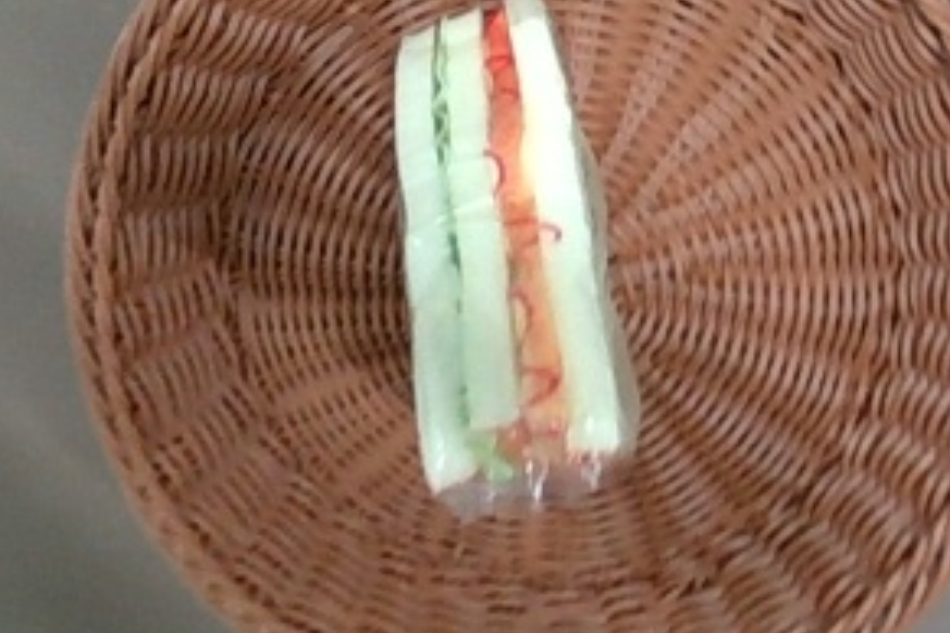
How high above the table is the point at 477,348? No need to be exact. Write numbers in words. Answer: Eleven centimetres
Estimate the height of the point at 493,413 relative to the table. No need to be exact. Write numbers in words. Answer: Twelve centimetres
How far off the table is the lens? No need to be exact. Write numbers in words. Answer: Forty-one centimetres
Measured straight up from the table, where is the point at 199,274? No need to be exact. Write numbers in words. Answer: Two centimetres
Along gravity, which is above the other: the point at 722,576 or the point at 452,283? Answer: The point at 452,283
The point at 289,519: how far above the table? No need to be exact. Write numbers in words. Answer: Three centimetres
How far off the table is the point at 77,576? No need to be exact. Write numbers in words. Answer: Zero centimetres
